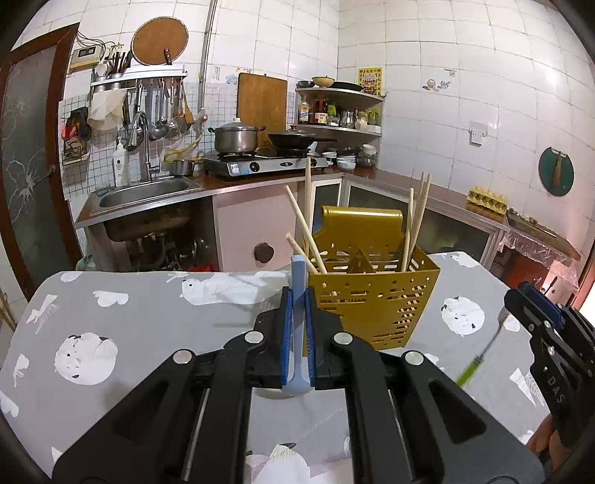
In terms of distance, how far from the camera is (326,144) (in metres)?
1.992

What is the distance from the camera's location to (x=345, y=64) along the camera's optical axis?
1.756m

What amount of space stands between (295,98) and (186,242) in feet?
4.642

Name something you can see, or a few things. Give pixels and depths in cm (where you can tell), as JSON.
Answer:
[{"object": "table", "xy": [149, 328], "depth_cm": 25.8}, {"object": "fork", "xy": [480, 357]}, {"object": "pot", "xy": [234, 140], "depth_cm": 110.6}, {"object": "light blue spoon", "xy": [298, 276], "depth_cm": 11.8}, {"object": "yellow perforated utensil holder", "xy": [376, 298], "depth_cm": 22.5}, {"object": "sink", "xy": [145, 194]}]

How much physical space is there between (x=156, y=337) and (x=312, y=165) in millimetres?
1300

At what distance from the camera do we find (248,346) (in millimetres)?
70

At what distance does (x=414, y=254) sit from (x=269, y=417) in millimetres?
262

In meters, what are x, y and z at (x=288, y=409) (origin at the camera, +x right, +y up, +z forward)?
(-0.010, -0.180, 0.192)

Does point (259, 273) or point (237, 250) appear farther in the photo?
point (237, 250)

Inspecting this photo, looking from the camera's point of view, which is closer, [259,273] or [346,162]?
[259,273]

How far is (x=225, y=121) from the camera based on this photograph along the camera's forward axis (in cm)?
137.4

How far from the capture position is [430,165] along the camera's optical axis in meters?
1.531

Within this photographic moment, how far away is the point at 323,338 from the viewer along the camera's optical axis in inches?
3.09

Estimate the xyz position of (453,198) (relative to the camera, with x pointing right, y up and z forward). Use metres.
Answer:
(0.959, 0.238, 1.170)

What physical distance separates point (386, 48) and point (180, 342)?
2336 millimetres

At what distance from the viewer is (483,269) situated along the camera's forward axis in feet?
1.479

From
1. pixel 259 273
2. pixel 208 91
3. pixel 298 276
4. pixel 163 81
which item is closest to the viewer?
pixel 298 276

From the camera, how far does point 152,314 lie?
0.922ft
